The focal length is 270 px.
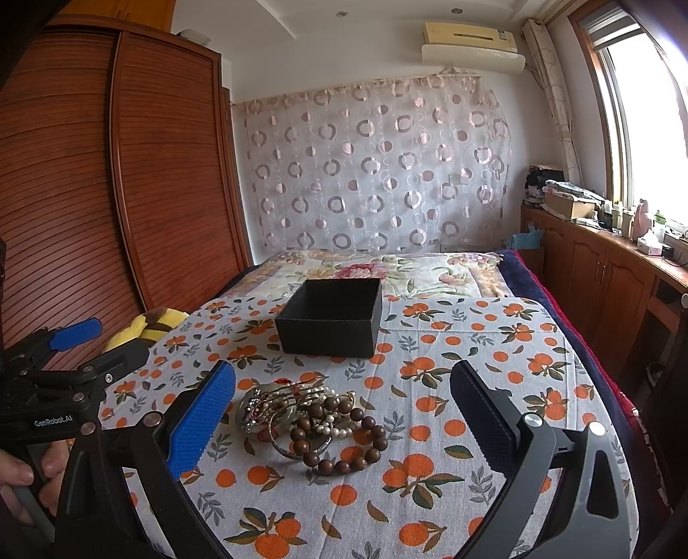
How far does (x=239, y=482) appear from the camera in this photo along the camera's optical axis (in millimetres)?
177

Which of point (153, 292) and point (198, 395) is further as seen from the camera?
point (153, 292)

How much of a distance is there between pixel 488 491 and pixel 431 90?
7.660ft

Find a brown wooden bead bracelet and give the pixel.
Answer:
[344,447]

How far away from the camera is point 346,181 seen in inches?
80.91

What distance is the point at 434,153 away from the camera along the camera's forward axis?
180.8cm

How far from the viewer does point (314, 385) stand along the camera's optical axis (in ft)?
0.964

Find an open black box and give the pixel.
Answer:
[331, 318]

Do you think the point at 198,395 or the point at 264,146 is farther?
the point at 264,146

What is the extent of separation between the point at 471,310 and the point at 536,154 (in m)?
2.194

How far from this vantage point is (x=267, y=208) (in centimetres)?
228.2

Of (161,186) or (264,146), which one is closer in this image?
(161,186)

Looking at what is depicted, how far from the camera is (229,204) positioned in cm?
133.0

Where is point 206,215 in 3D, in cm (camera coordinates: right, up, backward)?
(-68.1, 37.0, -115.4)

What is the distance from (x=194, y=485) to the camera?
167 mm

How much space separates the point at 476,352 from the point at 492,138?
6.962ft

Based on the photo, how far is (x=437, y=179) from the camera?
6.224 ft

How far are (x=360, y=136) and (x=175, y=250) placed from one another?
1648mm

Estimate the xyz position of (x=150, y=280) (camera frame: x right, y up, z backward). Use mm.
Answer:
(-743, 37, -825)

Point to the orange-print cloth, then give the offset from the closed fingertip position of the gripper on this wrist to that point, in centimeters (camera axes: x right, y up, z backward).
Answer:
(452, 344), offset (14.3, -3.6, -19.6)
